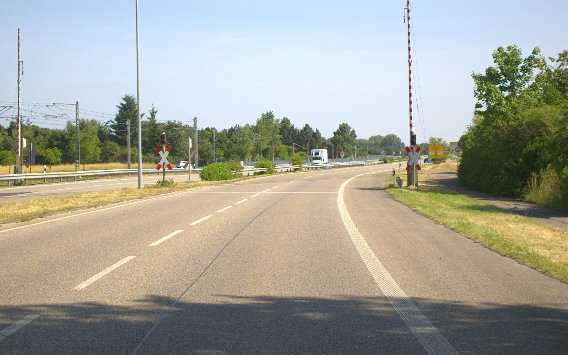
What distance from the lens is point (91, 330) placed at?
8917mm

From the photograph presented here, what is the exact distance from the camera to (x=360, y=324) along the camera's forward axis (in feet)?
30.6

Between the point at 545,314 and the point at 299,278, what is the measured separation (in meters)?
3.79

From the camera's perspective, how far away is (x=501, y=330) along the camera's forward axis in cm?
903

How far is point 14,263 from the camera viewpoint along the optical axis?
1444 cm

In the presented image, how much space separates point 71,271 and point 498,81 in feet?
125

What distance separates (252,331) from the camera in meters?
8.98

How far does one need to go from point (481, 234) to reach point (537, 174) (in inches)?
1067

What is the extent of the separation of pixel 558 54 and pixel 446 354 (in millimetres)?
52018

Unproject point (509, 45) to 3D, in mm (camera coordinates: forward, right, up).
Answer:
(49347, 11056, 6226)

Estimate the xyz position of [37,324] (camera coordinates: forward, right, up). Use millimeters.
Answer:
(9202, -2224, -1355)

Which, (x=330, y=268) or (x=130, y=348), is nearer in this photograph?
(x=130, y=348)

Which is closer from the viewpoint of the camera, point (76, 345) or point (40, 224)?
point (76, 345)

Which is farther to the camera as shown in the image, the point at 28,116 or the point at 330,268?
the point at 28,116

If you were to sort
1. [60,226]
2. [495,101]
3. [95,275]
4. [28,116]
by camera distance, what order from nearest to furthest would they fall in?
[95,275]
[60,226]
[495,101]
[28,116]

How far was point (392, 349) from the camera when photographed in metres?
8.18

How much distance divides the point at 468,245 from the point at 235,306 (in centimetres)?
859

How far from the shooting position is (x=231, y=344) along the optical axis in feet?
27.3

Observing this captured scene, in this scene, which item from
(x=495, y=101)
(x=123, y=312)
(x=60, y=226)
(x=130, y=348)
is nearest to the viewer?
(x=130, y=348)

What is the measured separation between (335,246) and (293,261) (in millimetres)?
2726

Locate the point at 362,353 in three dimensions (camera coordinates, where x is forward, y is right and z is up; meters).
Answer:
(7.93, 0.63, -1.40)

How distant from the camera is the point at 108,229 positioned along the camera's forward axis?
70.2 ft

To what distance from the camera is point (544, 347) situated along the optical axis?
27.1 feet
